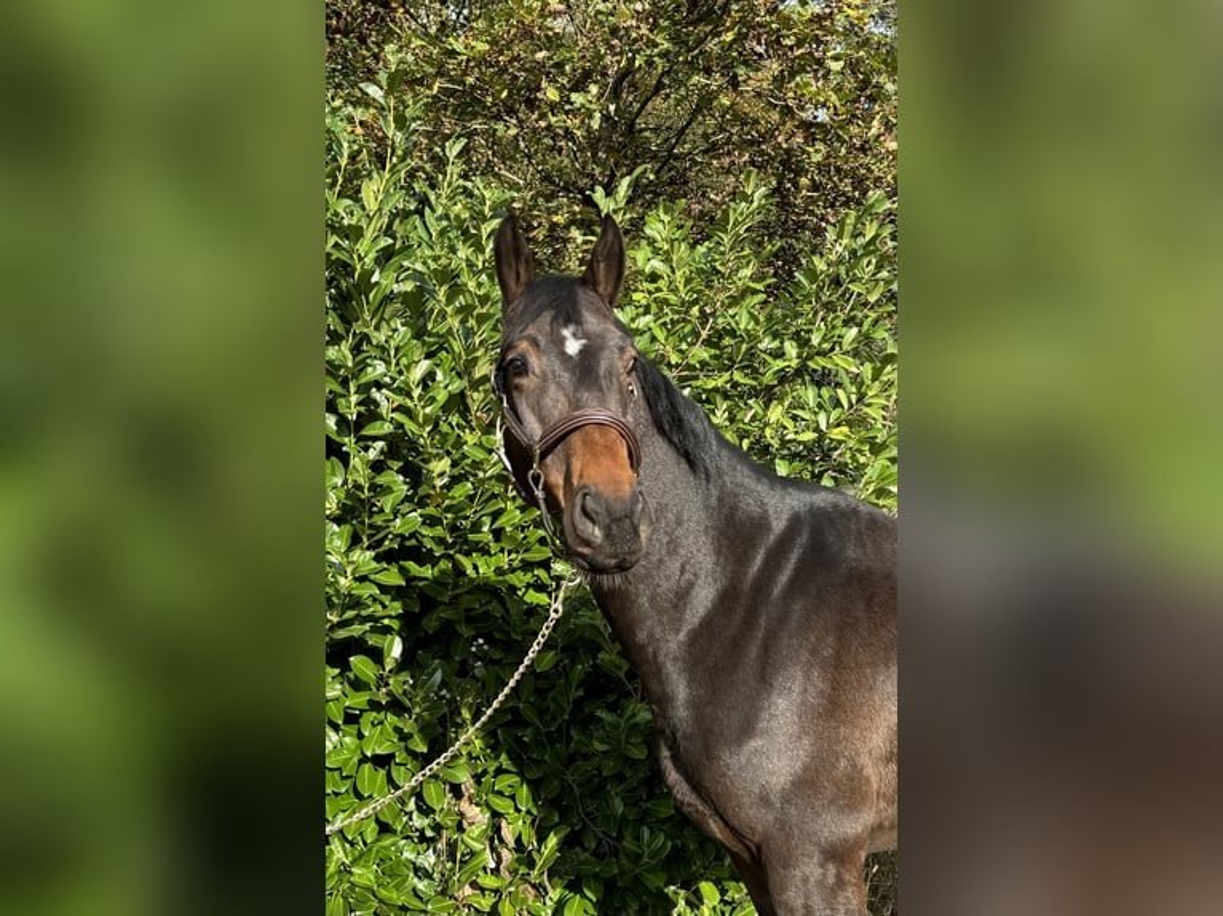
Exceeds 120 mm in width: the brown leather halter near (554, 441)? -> Yes
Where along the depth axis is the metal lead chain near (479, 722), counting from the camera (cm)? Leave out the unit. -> 336.6
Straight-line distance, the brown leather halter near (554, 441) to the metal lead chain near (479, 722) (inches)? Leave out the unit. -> 29.9
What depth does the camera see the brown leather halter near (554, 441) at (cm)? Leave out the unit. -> 292.3
